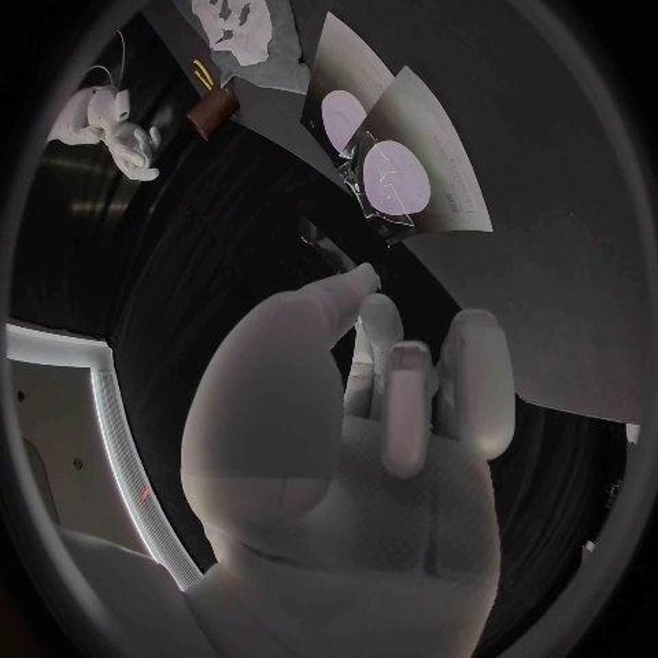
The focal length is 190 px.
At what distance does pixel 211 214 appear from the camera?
2.447 ft

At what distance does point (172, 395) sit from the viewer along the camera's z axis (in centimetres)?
71.1

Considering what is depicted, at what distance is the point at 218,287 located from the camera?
70.7cm

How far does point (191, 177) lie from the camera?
0.776 meters

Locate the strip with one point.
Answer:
(324, 243)

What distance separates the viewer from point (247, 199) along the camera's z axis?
73.0 centimetres

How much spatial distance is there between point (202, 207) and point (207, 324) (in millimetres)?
520

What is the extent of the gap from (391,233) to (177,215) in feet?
3.871

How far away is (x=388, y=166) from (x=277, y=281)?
558 mm

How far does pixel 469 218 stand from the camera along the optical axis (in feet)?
0.487

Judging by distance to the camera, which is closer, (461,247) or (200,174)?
(461,247)

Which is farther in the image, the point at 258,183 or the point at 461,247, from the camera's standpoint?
the point at 258,183

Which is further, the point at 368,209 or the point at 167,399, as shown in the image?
the point at 167,399

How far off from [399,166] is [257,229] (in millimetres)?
693

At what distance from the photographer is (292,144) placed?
0.992 feet

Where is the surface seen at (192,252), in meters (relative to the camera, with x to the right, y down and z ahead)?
(-0.689, -0.314, 0.741)

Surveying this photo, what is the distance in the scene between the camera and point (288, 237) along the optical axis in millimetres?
673

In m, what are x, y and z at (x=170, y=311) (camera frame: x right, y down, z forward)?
(-0.820, -0.081, 0.738)
